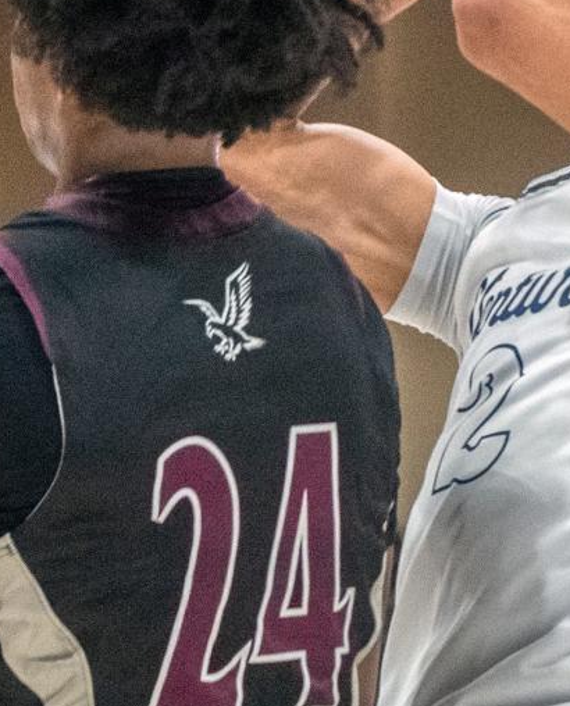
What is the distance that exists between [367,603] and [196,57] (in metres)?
0.53

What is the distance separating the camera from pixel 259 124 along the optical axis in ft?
13.4

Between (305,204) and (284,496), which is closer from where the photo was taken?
(284,496)

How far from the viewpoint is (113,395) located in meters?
3.78

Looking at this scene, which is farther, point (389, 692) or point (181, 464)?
point (389, 692)

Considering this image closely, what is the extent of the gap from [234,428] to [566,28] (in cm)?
106

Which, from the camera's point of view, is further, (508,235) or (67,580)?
(508,235)

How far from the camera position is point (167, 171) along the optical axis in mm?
4038

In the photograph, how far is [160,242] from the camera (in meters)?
3.97

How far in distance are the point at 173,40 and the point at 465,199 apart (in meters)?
2.30

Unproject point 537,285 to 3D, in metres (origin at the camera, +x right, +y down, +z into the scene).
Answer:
(0.28, -0.08, 5.55)

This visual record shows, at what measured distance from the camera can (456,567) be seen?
5.29 m

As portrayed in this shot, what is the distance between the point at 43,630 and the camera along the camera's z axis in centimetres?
377

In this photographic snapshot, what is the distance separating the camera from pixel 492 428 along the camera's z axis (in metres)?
5.36

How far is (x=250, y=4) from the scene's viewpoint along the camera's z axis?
394 centimetres

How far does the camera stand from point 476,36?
16.0 ft

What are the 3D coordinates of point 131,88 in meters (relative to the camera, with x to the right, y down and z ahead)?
(-0.12, -0.21, 3.94)

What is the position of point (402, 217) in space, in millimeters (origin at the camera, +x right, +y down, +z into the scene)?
(145, -168, 6158)

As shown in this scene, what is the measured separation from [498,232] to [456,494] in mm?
571

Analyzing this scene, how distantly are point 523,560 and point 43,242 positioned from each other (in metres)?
1.39

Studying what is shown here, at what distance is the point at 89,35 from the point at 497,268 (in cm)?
190
